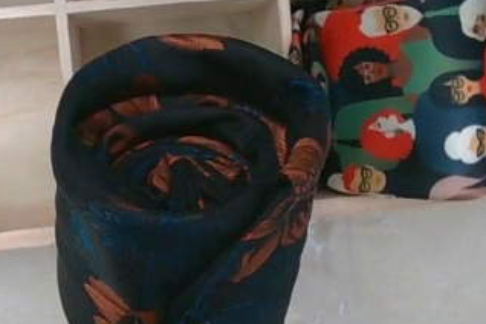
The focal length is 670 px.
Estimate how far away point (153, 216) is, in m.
0.133
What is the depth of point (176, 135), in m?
0.170
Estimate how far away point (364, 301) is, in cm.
29.6
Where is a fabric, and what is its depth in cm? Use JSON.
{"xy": [191, 123], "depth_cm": 17.0}
